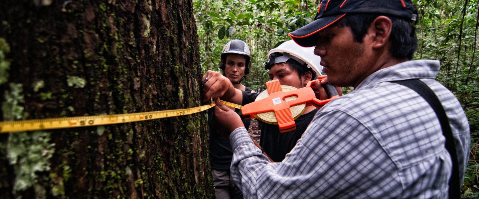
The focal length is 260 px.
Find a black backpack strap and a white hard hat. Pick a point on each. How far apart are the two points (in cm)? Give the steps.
Black backpack strap: pixel (443, 126), depth ≈ 70.7 cm
White hard hat: pixel (296, 55), depth ≈ 143.7 cm
Gap in the image plane ≈ 40.2 cm
Depth gap = 143.7 - 70.7 = 73.0 cm
Straight-line distance = √(gap in the image plane² + depth gap²) = √(40.2² + 73.0²) = 83.3 cm
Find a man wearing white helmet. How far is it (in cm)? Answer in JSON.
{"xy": [287, 74], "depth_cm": 144.0}
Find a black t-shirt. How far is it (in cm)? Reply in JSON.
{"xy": [221, 143], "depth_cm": 168.8}
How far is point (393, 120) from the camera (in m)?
0.676
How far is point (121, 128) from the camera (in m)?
0.627
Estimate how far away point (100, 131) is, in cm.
59.5
